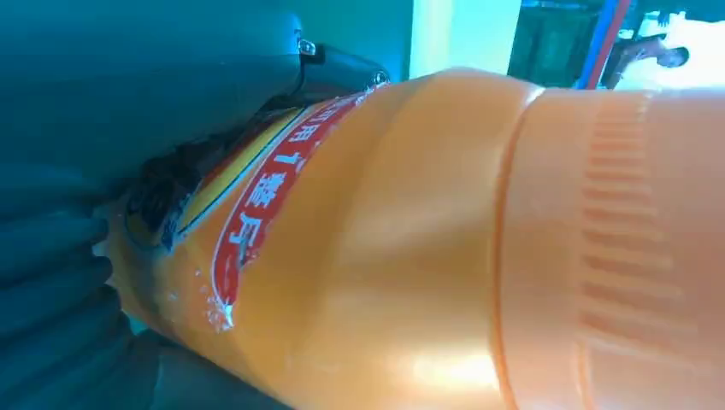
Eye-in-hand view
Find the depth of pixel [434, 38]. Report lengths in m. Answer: I'd estimate 0.750 meters.
